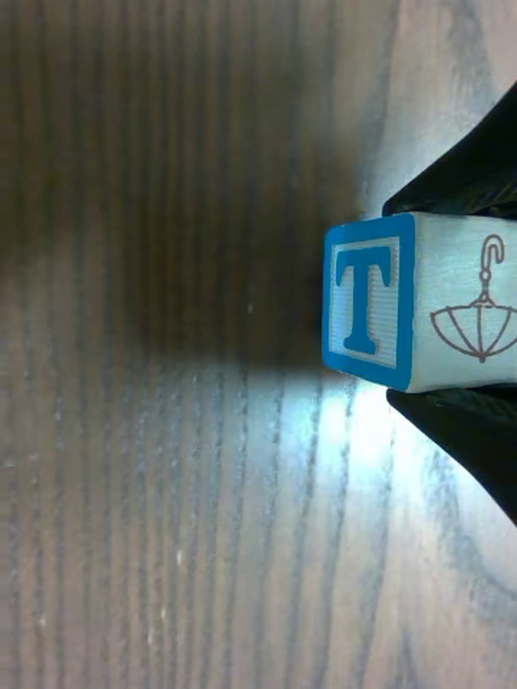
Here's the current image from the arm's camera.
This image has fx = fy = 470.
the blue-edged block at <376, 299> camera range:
3.2 inches.
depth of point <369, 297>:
3.3 inches.
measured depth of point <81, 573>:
4.2 inches.
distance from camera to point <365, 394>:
4.5 inches.
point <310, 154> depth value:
4.1 inches.
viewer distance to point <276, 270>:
4.1 inches.
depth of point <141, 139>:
3.8 inches.
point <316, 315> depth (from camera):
4.3 inches.
